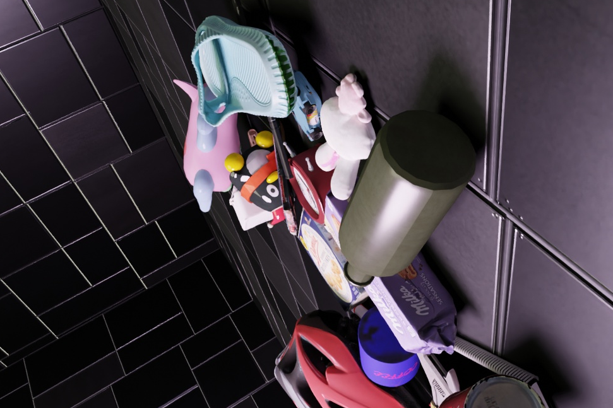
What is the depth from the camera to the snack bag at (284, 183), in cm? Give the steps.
Edge pixels: (275, 118), (294, 235)
Real size parallel to the image plane ≈ 16.3 cm
Size in pixels = √((294 − 275)² + (235 − 118)²) = 119 px
Focal length ≈ 580 px
Distance = focal length × real size ÷ size in pixels = 580 × 16.3 ÷ 119 = 79.4 cm
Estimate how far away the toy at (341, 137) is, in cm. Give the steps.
Edge pixels: (353, 73), (338, 199)
Real size parallel to the image plane ≈ 12.1 cm
Size in pixels = √((353 − 338)² + (199 − 73)²) = 127 px
Distance = focal length × real size ÷ size in pixels = 580 × 12.1 ÷ 127 = 55.3 cm
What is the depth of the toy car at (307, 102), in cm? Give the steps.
Edge pixels: (294, 71), (313, 141)
Real size parallel to the image plane ≈ 8.1 cm
Size in pixels = √((313 − 294)² + (141 − 71)²) = 73 px
Distance = focal length × real size ÷ size in pixels = 580 × 8.1 ÷ 73 = 64.4 cm
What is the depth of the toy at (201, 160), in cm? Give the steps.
Edge pixels: (189, 83), (205, 212)
Real size parallel to the image plane ≈ 21.6 cm
Size in pixels = √((205 − 189)² + (212 − 83)²) = 130 px
Distance = focal length × real size ÷ size in pixels = 580 × 21.6 ÷ 130 = 96.4 cm
